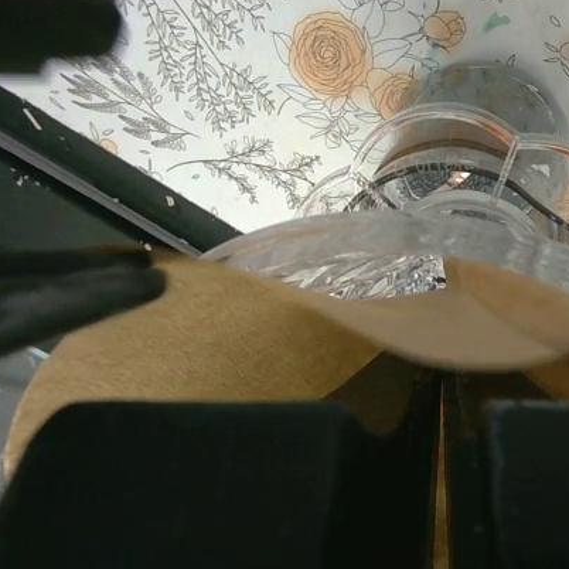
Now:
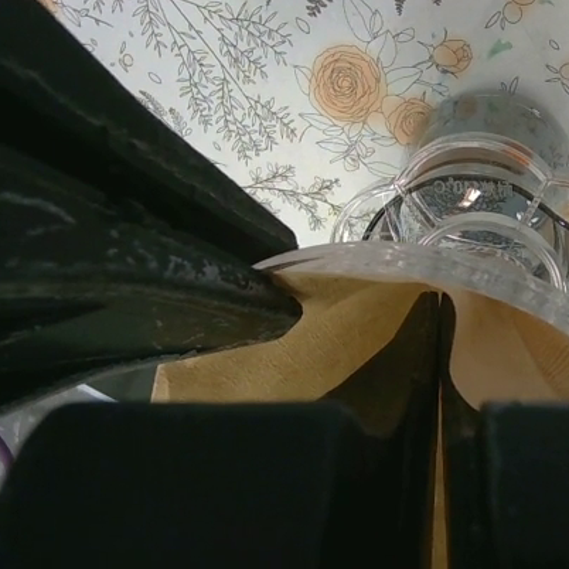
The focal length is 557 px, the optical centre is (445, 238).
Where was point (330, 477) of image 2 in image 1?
on the gripper
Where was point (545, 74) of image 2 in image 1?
[544, 53]
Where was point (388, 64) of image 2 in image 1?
[375, 34]
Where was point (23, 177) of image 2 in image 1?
moved
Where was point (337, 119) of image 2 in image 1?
[319, 92]
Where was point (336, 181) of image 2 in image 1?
[316, 159]
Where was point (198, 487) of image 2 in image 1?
on the gripper
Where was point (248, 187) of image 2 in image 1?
[222, 161]
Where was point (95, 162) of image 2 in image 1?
moved
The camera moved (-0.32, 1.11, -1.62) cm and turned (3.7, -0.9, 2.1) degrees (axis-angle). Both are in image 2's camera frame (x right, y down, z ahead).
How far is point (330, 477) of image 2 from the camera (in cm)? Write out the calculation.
Match in image 1: it moves with the camera, so can't triangulate
Depth ≈ 3.2 cm
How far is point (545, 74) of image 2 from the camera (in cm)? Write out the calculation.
Match in image 1: (544, 53)
Lens distortion: small
With the camera's turn undone = (544, 53) rotated by (-3.7, 0.9, -2.1) degrees = (545, 88)
Parallax in y = 88 - 74 = 14 px
Pixels from centre = 88 - 238 = -150 px
Depth = (focal length × move down - pixels from centre × move ahead) / parallax = (557 × 1.11 - (-150) × (-1.62)) / 14 = (618.27 - 243) / 14 = 375.27 / 14 = 26.8 cm
